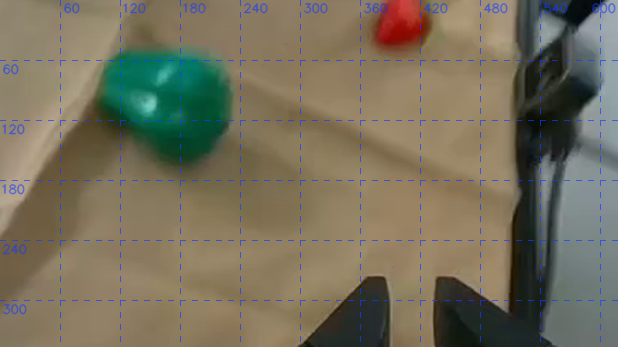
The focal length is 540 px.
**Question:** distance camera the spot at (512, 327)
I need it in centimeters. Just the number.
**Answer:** 7.7

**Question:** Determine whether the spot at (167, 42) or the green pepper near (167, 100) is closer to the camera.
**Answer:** green pepper near (167, 100)

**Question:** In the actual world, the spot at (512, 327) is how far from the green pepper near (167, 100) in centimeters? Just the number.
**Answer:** 18.5

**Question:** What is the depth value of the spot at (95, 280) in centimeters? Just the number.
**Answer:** 21.6

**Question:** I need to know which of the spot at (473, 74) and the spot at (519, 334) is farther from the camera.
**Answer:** spot at (473, 74)

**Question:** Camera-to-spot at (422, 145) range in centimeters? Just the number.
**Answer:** 30.6

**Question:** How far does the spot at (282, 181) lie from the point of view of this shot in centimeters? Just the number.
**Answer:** 26.6

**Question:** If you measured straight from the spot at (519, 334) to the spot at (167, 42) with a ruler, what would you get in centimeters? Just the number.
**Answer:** 25.4

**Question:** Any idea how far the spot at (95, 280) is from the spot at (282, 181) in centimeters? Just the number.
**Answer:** 9.4

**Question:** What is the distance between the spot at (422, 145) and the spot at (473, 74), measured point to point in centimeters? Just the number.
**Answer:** 8.1

